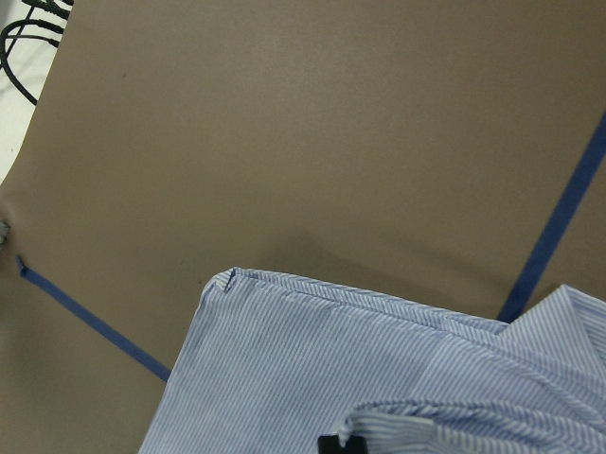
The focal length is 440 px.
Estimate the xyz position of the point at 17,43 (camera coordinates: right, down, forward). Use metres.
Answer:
(-0.353, -0.224, 0.535)

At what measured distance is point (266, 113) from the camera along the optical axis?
11.73 inches

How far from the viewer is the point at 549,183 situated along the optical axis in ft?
0.782

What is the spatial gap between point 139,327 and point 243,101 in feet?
0.601

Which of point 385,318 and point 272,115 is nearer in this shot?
point 385,318

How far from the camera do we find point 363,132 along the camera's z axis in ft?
0.899

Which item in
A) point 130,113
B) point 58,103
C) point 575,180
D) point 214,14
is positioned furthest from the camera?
point 58,103

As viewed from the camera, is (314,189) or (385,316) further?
(314,189)

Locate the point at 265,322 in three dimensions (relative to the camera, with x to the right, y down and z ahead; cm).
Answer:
(-2.5, 6.4, 28.8)

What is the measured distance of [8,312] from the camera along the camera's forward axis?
37.6 centimetres

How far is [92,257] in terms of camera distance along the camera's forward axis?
1.138ft

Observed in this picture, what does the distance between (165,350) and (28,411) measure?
0.151 meters

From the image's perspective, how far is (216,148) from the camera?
0.312m

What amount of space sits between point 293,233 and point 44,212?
225 mm

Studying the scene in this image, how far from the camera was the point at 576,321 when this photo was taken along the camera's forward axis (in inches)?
8.77

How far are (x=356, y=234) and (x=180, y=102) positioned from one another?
0.167 metres

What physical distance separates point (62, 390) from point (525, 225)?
14.17 inches

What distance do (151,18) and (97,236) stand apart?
17.6 cm

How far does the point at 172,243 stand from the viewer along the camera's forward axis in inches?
12.63

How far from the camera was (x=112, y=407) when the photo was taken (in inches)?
13.10

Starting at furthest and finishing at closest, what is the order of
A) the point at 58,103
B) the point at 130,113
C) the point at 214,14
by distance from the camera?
the point at 58,103, the point at 130,113, the point at 214,14

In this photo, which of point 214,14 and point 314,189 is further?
point 214,14

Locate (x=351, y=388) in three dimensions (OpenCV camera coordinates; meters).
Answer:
(0.029, 0.098, 0.264)
